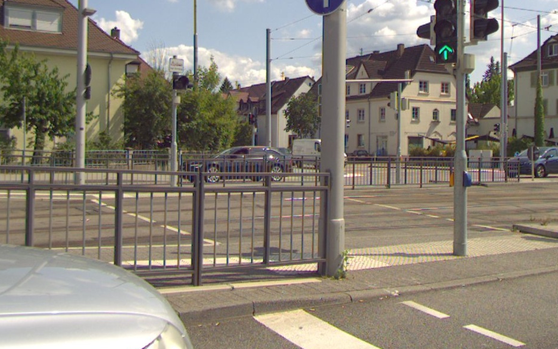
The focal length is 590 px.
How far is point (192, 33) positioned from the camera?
131 ft

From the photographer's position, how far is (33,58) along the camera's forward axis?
30.0 m

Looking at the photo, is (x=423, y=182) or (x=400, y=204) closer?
(x=400, y=204)

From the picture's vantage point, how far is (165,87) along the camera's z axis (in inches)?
1210

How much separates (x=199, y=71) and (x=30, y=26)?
1017 cm

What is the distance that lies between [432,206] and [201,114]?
81.3 ft

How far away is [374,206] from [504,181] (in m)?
10.1

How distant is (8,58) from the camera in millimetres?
25778

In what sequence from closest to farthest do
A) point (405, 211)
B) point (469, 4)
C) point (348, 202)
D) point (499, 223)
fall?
point (469, 4) → point (499, 223) → point (405, 211) → point (348, 202)

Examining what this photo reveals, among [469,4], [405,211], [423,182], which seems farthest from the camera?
[423,182]

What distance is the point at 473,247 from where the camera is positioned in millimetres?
7720

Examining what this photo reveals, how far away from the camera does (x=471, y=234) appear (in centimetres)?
863

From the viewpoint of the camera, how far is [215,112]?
122ft

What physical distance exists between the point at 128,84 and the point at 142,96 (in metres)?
1.30

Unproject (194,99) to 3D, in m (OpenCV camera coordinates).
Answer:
(-5.06, -4.35, 34.60)

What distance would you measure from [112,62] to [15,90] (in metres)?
6.89

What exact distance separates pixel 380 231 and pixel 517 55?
2530 inches

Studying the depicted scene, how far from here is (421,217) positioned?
10904 millimetres

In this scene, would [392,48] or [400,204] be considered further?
[392,48]

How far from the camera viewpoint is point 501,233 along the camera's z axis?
8938 millimetres

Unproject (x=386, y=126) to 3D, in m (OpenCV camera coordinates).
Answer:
(12.22, -5.31, 67.02)

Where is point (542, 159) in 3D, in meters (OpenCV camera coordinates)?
(12.57, -0.73, 28.56)

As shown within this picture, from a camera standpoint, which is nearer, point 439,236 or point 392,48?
point 439,236
